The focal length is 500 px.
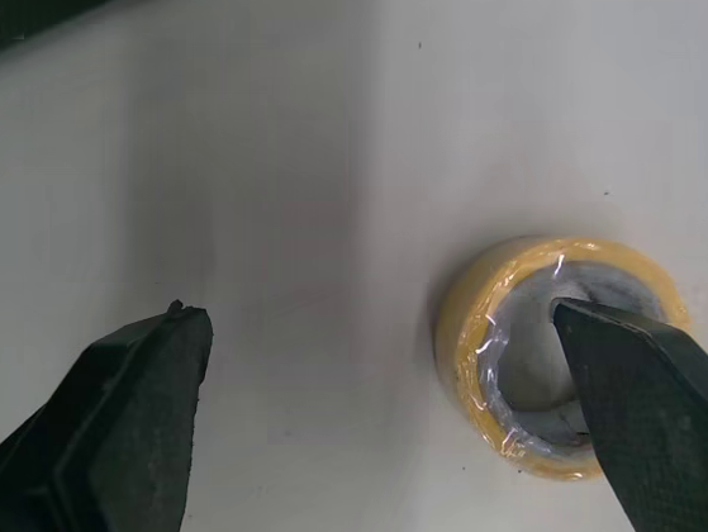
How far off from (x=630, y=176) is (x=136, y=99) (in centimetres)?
10.9

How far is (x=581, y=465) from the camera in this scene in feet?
0.326

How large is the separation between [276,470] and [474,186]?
0.075 metres

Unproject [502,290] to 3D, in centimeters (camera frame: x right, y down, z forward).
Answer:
(3.0, 0.5, 10.0)

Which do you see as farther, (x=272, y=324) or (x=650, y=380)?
(x=272, y=324)

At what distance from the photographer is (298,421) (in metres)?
0.107

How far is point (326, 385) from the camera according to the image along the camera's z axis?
0.108 meters

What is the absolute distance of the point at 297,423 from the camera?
0.107 metres

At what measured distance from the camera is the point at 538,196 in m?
0.109

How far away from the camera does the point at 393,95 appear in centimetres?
10.8

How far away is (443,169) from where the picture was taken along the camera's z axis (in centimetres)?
10.9

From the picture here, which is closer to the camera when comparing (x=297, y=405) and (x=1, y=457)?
(x=1, y=457)

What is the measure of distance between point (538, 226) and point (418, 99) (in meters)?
0.038

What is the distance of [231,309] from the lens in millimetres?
106

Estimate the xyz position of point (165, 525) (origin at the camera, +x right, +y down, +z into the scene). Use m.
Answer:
(-0.028, 0.038, 0.072)

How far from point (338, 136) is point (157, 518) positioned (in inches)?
3.09

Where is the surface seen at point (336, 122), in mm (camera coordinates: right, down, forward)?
(-4, -31, 107)

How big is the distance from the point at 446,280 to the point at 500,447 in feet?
0.118

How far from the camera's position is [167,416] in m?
0.074

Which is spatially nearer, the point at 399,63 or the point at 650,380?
the point at 650,380

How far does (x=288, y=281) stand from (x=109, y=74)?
0.058m
